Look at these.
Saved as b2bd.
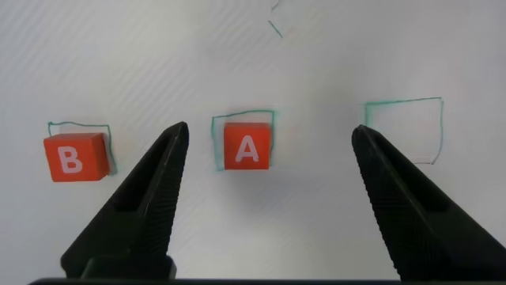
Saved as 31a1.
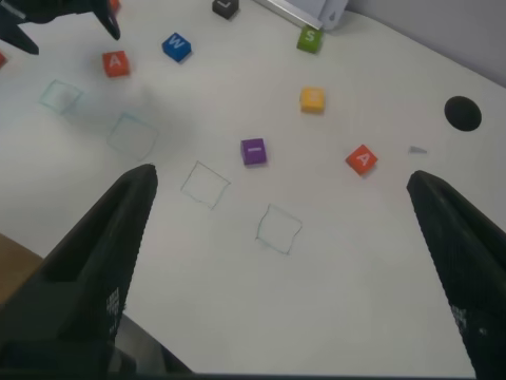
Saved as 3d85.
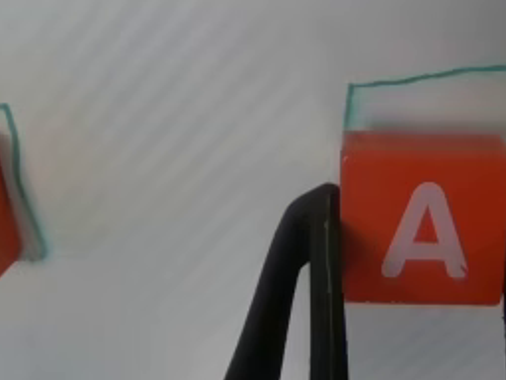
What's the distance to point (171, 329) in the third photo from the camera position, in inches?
6.3 in

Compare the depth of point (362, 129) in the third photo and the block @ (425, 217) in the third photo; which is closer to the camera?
the block @ (425, 217) in the third photo

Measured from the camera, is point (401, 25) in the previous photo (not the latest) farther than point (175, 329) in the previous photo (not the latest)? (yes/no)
yes

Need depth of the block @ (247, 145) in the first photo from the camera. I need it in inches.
6.5 in

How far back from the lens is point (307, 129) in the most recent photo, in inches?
5.3 in

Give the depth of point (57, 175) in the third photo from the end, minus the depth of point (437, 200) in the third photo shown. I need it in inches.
2.2 in

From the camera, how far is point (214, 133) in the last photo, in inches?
5.5 in

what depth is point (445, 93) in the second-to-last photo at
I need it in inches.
20.5 in

